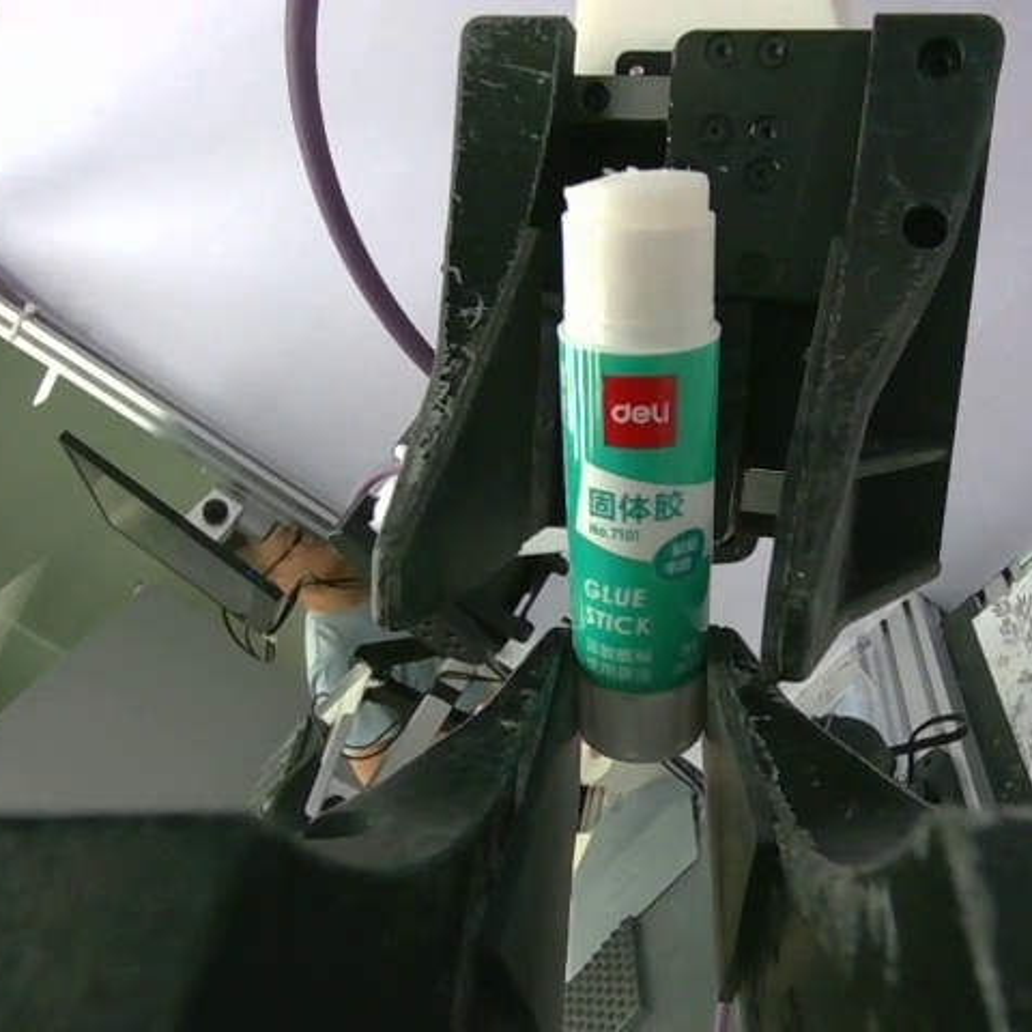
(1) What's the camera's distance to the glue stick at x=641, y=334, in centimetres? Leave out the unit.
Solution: 10.5
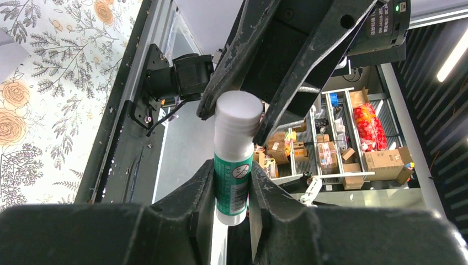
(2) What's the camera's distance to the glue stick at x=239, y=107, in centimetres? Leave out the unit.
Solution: 9.9
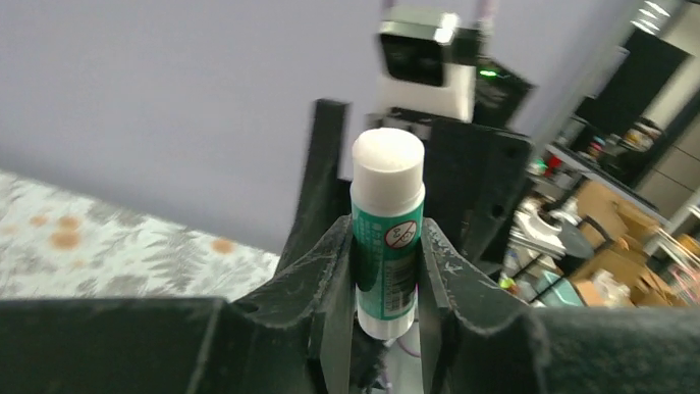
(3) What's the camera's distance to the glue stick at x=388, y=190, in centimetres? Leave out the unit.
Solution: 10.6
